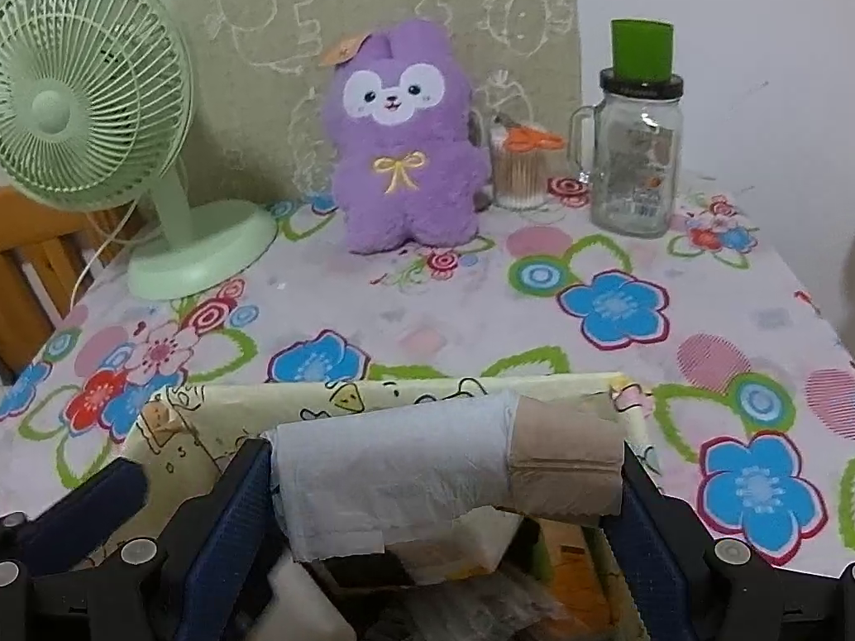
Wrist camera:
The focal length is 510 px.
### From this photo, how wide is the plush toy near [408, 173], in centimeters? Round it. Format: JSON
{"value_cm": 12}

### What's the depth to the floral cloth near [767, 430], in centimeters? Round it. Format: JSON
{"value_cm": 25}

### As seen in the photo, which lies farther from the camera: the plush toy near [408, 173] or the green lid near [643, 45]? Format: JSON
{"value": "plush toy"}

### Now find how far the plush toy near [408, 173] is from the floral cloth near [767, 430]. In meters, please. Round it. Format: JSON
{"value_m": 0.33}

